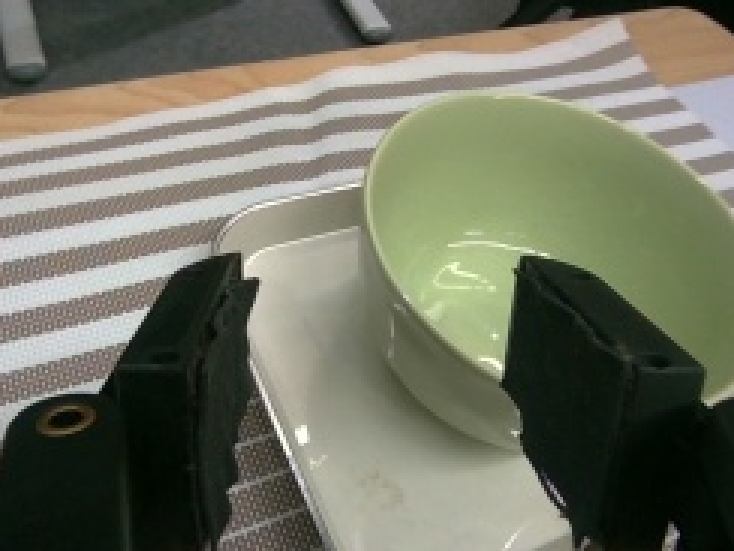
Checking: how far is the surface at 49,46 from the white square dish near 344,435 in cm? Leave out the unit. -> 131.5
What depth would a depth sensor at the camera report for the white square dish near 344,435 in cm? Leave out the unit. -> 20.8
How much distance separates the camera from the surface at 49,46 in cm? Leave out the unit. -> 125.3
